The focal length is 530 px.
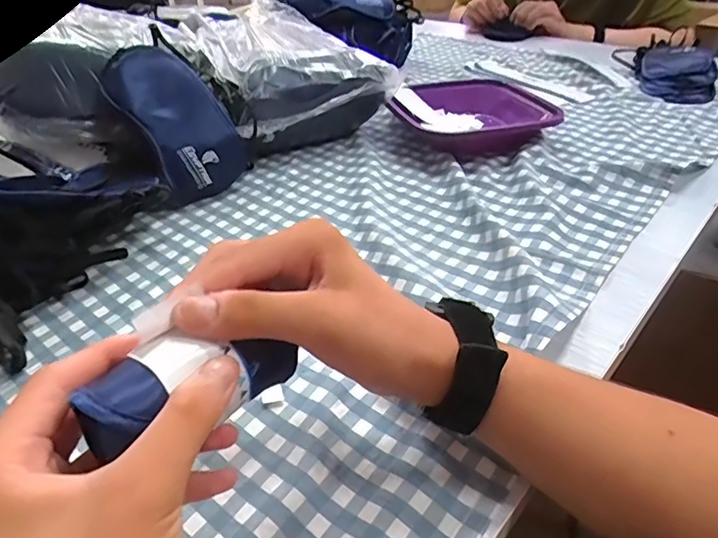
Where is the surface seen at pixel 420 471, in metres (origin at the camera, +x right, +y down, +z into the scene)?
(0.034, 0.111, 0.289)

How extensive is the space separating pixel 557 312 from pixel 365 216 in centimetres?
21.1

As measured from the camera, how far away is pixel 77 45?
52.1cm

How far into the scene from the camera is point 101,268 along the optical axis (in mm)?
467

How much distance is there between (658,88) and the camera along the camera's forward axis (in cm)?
76.5

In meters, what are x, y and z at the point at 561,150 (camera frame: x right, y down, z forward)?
(0.239, -0.140, 0.625)

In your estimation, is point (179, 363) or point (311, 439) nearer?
point (179, 363)

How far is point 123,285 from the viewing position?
44.9 cm

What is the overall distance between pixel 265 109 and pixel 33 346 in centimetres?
33.5

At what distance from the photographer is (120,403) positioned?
192mm

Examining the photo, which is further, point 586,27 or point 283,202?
point 586,27

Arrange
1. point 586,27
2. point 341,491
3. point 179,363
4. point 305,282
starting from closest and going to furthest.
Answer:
point 179,363 → point 305,282 → point 341,491 → point 586,27

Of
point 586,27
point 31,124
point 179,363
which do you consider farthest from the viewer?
point 586,27

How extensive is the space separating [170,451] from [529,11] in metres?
1.101

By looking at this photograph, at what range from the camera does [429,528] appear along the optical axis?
0.870 feet

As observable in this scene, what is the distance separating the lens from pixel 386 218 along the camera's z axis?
50.2 centimetres

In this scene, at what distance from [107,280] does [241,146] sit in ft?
0.658

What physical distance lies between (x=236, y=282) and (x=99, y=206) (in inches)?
10.30

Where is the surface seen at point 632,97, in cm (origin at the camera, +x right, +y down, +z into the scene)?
(38.9, -24.5, 75.4)

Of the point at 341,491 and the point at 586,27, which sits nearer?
the point at 341,491

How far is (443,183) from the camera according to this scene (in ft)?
1.837

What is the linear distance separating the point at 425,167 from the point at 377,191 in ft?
0.278

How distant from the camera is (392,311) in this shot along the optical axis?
24.1 centimetres
